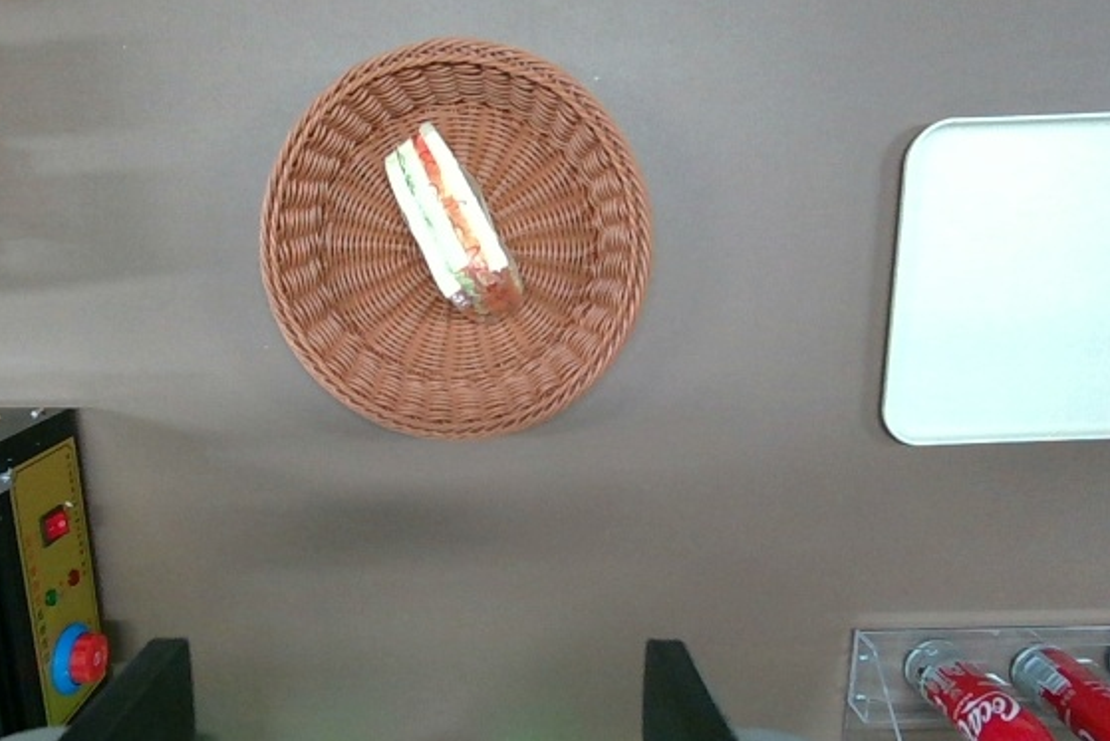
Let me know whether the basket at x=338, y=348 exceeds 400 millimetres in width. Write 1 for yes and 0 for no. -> 0
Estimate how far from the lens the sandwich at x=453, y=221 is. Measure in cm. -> I'd estimate 52.6 centimetres.
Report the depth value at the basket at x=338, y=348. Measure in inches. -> Roughly 24.4 inches.
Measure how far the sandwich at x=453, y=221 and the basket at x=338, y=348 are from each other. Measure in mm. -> Around 156 millimetres, point to point.
